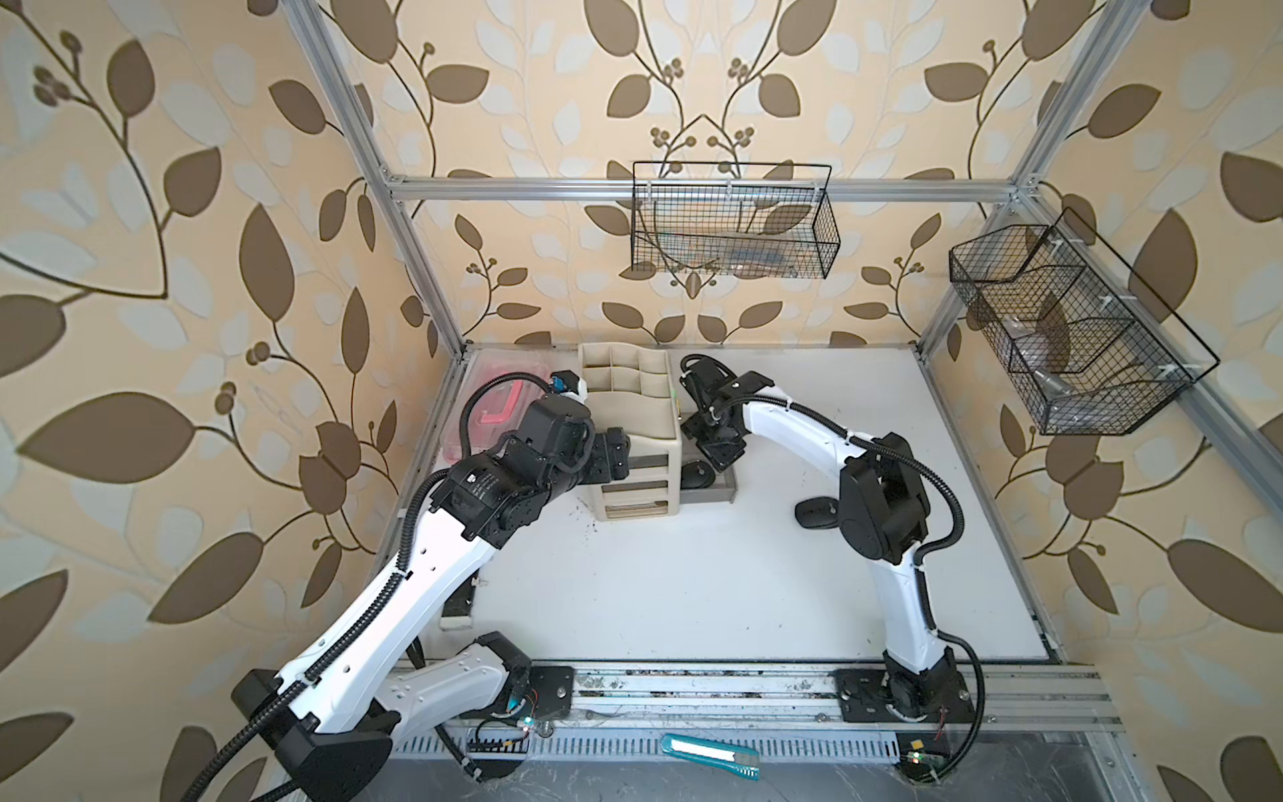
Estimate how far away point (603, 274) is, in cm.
110.8
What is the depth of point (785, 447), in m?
0.66
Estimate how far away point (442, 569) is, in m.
0.43
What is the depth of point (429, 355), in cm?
116.6
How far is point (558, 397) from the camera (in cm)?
53.3
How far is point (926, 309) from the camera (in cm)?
118.3
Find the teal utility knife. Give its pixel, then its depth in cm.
(745, 762), 68.4 cm
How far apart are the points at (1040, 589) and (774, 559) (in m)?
0.49
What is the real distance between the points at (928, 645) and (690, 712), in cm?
35.3
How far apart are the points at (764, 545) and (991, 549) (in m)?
0.42
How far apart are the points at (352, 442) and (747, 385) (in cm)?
70.5
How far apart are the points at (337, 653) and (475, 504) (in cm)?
14.8
